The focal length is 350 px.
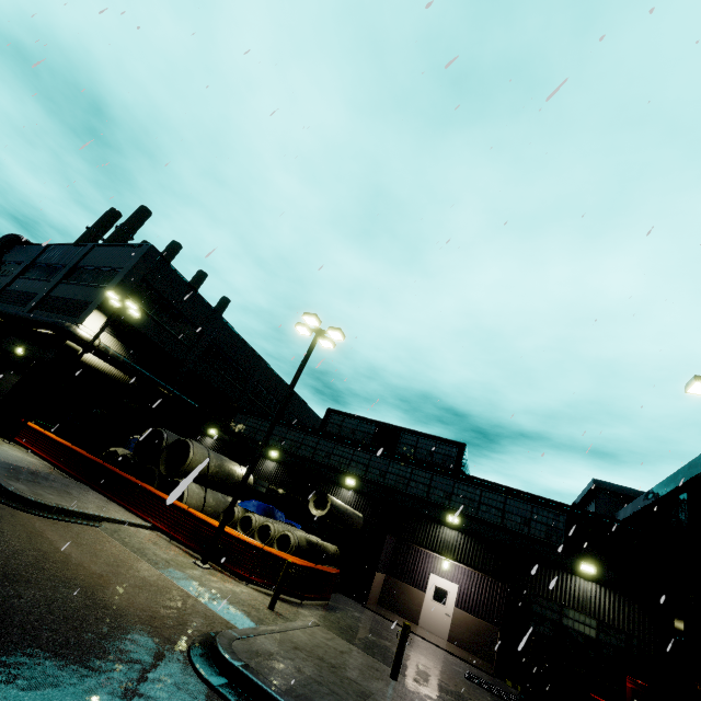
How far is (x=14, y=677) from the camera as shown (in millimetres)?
4168

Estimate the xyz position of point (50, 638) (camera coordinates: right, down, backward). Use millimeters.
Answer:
(-4397, 4220, -5145)

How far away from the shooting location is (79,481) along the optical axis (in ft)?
53.5

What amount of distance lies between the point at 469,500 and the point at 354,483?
6552 millimetres

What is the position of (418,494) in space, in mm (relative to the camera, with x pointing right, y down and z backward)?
(3864, 8129, -19781)

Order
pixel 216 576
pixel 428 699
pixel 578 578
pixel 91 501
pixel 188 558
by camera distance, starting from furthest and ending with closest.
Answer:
1. pixel 578 578
2. pixel 91 501
3. pixel 188 558
4. pixel 216 576
5. pixel 428 699

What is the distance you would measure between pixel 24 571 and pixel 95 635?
2.38m

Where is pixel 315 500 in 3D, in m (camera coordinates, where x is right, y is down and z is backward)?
(-1.59, 6.90, -16.17)

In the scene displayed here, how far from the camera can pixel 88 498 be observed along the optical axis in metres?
13.6

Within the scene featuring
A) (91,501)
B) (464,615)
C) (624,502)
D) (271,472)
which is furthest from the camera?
(624,502)

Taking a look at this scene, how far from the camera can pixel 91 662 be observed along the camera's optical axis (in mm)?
5012

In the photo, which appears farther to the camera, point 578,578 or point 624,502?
point 624,502

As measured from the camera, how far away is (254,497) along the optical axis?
75.2 ft

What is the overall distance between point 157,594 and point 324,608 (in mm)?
7562

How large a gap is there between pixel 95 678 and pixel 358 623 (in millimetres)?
11294

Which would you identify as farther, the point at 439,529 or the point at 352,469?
the point at 352,469

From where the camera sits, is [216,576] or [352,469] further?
[352,469]

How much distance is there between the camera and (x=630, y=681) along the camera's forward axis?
12906mm

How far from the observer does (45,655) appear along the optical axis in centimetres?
475

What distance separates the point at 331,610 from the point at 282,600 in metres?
2.79

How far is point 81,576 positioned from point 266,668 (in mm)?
4482

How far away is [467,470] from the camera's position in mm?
25547

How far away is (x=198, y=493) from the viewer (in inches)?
664
